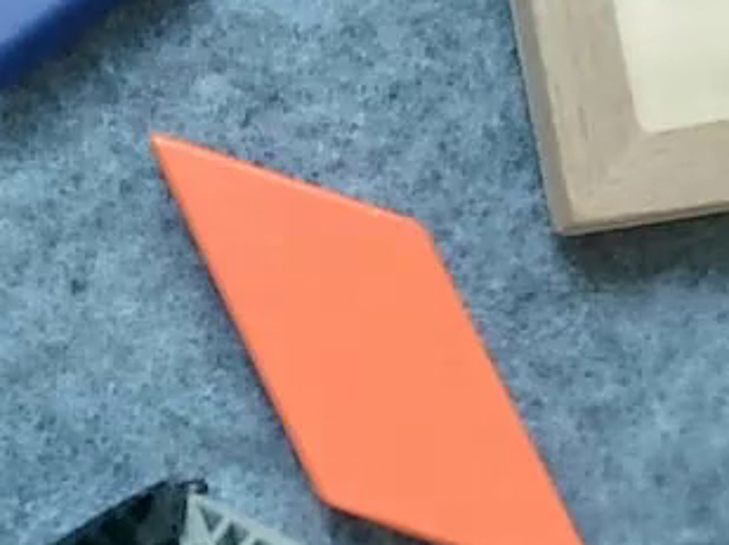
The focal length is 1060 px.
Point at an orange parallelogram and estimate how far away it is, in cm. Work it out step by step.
Location: (378, 359)
Opposite edges: (276, 415), (470, 317)
Apparent size = √((470 - 276)² + (415 - 317)²) = 217 px
Actual size ≈ 2.5 cm
Depth = focal length × actual size / apparent size = 1060 × 2.5 / 217 = 12.2 cm
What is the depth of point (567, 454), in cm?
13.0
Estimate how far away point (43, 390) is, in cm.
13.3
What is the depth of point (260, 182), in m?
0.124
